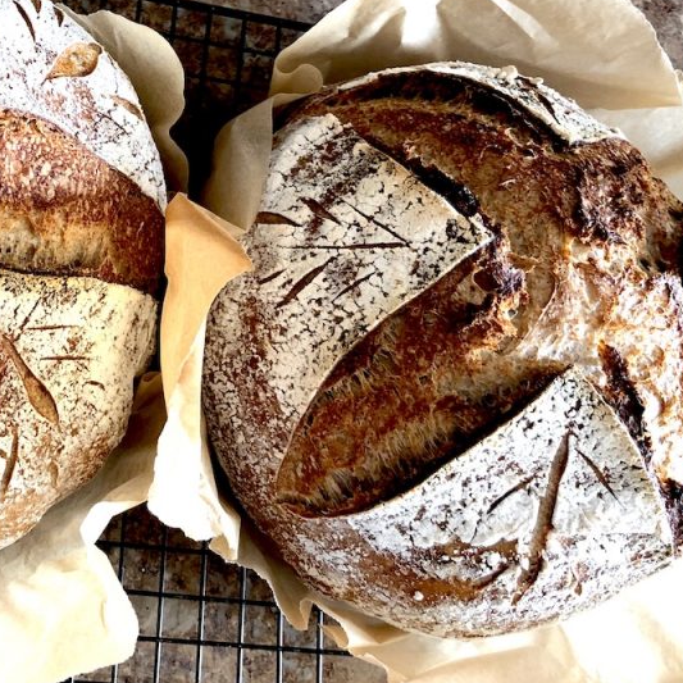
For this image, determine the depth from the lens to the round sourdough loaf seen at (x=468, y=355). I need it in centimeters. 49.5
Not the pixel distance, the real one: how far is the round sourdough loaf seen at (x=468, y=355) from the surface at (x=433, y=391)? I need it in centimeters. 1.7
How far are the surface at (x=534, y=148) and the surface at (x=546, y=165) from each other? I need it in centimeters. 0.8
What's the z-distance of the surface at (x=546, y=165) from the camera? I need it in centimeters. 51.1
